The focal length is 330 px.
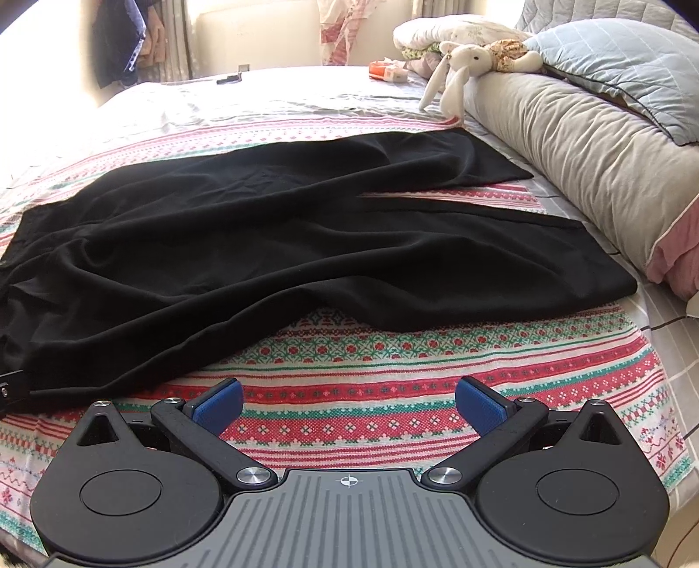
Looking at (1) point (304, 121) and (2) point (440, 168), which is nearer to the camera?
(2) point (440, 168)

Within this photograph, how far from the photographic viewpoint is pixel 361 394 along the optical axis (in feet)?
0.707

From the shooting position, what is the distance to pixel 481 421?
0.102 m

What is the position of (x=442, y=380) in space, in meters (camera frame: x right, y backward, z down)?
(0.065, -0.224, 0.056)

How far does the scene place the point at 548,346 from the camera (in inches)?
9.67

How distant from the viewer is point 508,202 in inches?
16.13

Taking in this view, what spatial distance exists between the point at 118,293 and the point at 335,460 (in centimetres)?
23.8

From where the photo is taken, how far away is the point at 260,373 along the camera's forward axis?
8.79 inches

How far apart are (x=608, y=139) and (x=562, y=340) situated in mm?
314

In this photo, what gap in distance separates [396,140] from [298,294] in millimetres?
396

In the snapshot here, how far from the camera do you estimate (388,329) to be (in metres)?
0.250

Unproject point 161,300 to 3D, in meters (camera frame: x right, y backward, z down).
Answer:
(-0.163, -0.247, -0.002)

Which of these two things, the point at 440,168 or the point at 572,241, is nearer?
the point at 572,241

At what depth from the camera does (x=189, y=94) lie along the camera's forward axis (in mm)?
920

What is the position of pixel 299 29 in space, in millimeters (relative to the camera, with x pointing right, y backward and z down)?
(-378, -1711, -1967)

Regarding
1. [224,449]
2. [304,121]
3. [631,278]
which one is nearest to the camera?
[224,449]

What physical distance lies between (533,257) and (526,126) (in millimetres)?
318

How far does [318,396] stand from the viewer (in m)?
0.213

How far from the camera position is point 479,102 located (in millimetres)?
599

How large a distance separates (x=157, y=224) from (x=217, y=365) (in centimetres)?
19.0

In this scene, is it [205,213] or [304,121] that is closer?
[205,213]

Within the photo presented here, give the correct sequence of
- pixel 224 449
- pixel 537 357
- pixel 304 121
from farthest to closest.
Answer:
pixel 304 121 > pixel 537 357 > pixel 224 449

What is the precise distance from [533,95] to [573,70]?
5.21 inches
